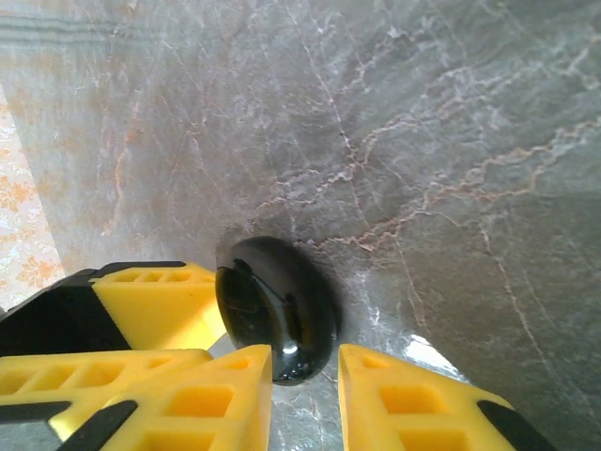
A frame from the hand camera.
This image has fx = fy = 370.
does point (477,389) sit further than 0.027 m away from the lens Yes
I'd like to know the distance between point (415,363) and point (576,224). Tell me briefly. Approximately 0.053 m.
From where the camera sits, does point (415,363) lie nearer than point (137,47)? Yes
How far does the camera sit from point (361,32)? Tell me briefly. Looks like 0.082 m.
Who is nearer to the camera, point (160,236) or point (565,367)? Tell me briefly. That would be point (565,367).
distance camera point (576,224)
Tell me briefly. 0.062 m from the camera.
